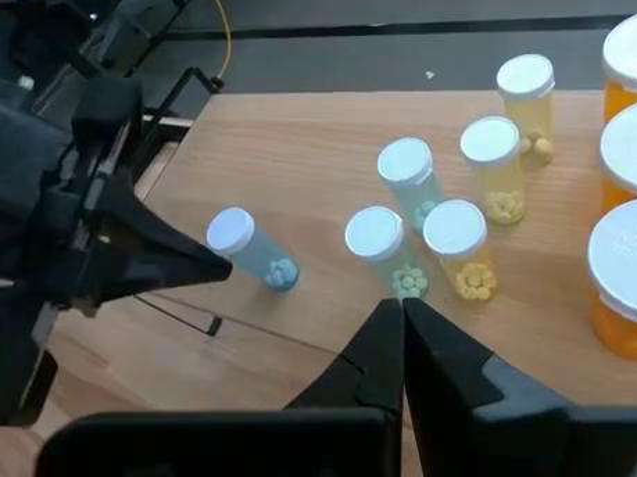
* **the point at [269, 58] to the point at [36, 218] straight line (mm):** 2350
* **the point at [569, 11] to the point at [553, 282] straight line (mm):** 1903
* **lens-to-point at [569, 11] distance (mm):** 1648
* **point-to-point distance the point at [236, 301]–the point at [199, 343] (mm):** 219
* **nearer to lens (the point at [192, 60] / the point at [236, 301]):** point at [236, 301]
